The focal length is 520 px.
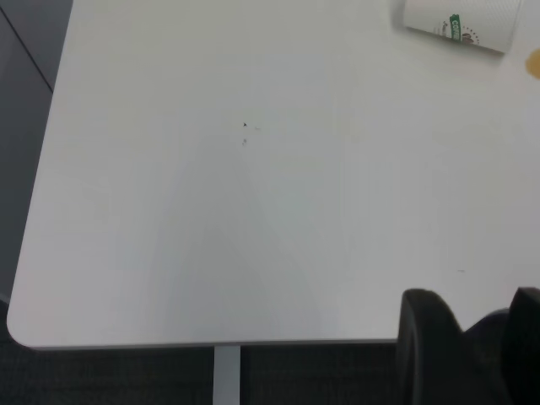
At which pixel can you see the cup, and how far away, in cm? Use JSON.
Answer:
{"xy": [460, 23], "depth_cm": 58.1}

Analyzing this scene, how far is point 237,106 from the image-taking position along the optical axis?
0.583 m

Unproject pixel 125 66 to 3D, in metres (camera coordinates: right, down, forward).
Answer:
(-0.177, -0.168, 0.612)

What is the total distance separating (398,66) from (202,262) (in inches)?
12.65

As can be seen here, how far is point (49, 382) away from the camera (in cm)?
133.1

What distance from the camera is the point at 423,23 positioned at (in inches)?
23.95

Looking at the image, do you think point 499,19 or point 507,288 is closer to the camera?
point 507,288

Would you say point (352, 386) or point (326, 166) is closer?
point (326, 166)

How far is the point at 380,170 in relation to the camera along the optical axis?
0.542 metres

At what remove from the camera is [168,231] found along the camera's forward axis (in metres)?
0.518

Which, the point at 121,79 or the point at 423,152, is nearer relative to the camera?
the point at 423,152

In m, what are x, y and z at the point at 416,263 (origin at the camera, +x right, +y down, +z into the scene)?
(0.135, 0.053, 0.497)

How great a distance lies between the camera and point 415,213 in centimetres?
52.0

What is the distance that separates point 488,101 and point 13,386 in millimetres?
1305

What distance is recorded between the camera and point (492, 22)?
56.7cm

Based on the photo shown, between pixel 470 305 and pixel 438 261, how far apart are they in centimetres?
4.9

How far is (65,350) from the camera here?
1.570ft

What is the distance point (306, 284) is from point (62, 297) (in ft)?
0.756
